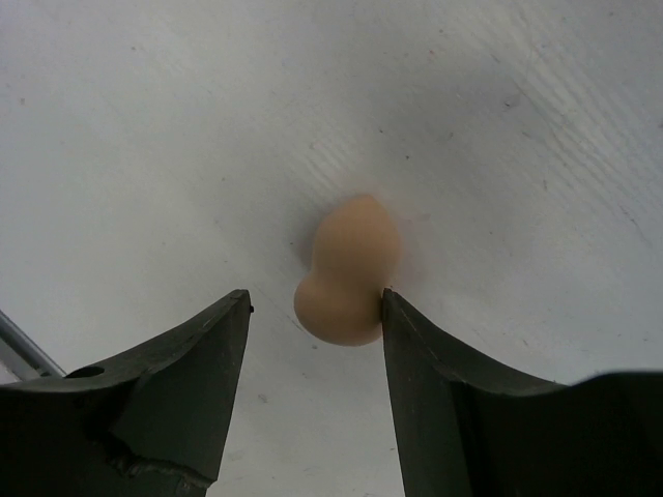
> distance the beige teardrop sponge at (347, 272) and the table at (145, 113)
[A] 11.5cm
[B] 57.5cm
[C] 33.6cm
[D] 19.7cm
[A]
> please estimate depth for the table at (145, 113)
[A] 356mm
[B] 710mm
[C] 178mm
[C]
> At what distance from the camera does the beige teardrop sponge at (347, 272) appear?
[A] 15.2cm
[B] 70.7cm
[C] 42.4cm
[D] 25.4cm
[A]
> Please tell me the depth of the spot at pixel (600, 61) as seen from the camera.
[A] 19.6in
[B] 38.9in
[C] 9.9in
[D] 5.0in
[D]
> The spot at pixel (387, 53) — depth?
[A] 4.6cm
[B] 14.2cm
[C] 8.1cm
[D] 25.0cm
[B]
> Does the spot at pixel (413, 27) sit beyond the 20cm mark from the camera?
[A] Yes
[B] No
[B]
